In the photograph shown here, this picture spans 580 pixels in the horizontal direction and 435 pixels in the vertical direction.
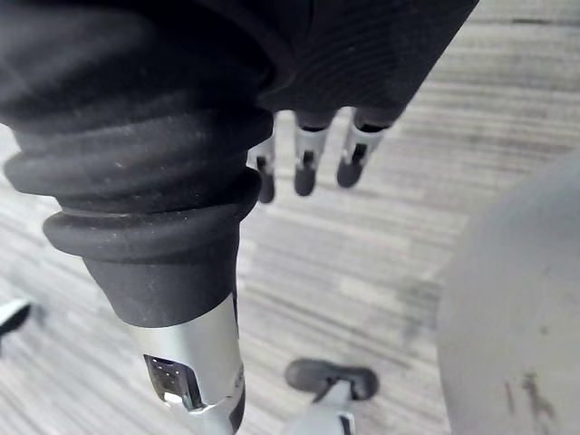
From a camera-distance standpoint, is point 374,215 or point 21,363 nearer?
point 374,215

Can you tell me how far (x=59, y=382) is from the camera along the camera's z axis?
0.89 meters

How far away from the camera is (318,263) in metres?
0.59

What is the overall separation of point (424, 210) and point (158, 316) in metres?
0.56

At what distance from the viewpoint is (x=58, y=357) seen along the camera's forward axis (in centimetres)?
91.2

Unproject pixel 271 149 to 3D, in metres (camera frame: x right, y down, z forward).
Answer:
(-0.006, -0.041, 0.144)

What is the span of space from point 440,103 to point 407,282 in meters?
0.36

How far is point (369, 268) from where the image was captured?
0.55m

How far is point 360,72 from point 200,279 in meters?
0.07

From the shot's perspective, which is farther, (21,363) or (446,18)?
(21,363)

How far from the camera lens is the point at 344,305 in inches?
22.16

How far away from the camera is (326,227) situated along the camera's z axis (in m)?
0.60

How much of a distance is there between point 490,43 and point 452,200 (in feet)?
1.02

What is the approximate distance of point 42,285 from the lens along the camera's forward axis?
1011mm

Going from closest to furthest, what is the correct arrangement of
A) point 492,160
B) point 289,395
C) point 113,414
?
point 492,160 → point 289,395 → point 113,414

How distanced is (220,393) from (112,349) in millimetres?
926

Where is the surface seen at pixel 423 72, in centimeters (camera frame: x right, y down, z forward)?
(4.6, -5.1, 9.0)

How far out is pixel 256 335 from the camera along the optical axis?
2.077 ft

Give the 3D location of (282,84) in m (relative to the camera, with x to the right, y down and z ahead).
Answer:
(0.000, -0.031, 0.059)

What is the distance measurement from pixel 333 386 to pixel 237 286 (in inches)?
11.73

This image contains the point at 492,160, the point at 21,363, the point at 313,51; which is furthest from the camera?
the point at 21,363

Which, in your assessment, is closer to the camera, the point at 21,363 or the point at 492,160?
the point at 492,160

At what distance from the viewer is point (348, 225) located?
58.0 centimetres
